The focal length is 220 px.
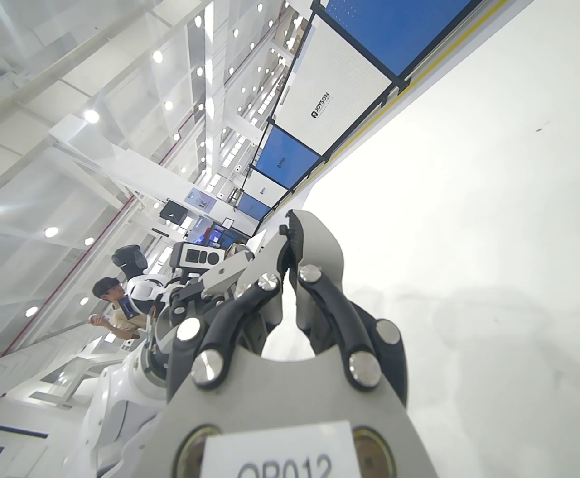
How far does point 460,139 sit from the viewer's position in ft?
0.760

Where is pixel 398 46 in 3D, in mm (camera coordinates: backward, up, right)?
(-1761, 1562, 916)

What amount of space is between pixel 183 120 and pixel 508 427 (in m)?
7.477

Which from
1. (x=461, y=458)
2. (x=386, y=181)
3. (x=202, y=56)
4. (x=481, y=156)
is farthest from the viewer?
(x=202, y=56)

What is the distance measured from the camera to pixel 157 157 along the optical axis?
18.839 ft

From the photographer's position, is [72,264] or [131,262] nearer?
[131,262]

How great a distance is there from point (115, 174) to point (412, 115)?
5.384 m

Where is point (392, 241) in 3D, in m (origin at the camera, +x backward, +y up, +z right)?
(-0.245, -0.017, 0.120)

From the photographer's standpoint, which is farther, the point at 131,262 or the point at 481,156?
the point at 131,262

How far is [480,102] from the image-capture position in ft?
0.759

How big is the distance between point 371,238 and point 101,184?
667.3cm

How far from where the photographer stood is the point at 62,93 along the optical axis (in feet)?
11.361

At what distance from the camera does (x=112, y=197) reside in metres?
5.178

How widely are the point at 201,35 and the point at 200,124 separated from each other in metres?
2.042

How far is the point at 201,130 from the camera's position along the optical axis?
20.361 feet

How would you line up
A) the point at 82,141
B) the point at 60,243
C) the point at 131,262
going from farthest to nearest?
the point at 60,243, the point at 82,141, the point at 131,262

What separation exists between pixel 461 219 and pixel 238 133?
7140mm

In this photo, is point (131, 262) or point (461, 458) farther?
point (131, 262)

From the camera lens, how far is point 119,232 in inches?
214.61

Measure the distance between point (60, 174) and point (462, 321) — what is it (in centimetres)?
625.7

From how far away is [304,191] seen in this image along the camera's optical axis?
3463 mm

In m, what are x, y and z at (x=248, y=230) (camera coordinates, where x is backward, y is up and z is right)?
(-5.820, -0.065, -1.252)

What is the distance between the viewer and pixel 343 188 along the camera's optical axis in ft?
1.526
